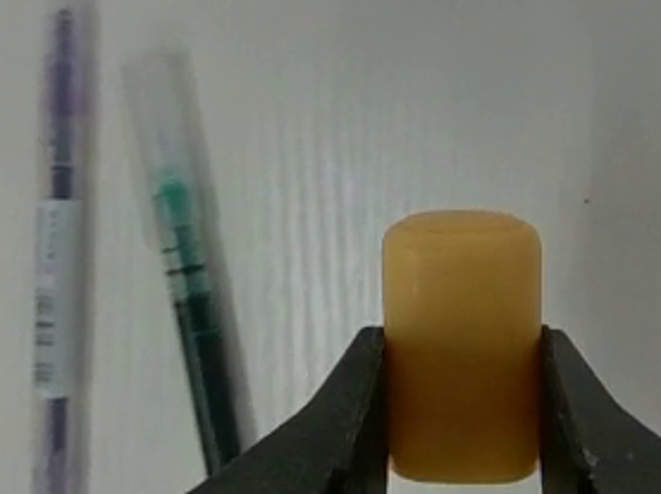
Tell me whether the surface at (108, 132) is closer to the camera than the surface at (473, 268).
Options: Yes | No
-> No
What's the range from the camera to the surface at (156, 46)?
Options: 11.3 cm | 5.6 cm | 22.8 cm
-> 22.8 cm
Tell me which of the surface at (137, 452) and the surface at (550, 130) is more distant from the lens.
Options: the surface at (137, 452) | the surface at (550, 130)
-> the surface at (137, 452)
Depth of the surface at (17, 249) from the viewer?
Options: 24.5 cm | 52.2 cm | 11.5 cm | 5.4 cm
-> 24.5 cm
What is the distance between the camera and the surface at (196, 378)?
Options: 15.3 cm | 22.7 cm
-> 22.7 cm
